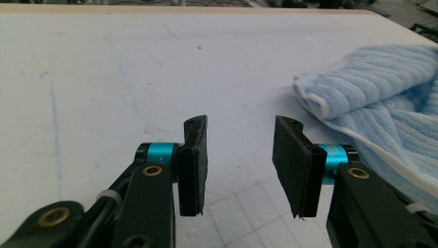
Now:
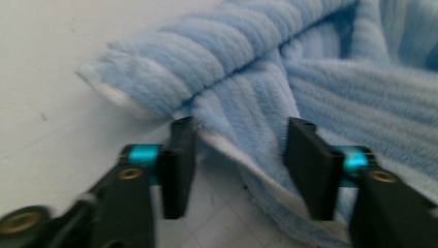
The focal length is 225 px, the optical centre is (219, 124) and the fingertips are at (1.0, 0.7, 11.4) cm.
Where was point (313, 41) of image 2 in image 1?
[399, 102]
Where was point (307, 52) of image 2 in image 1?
[397, 107]
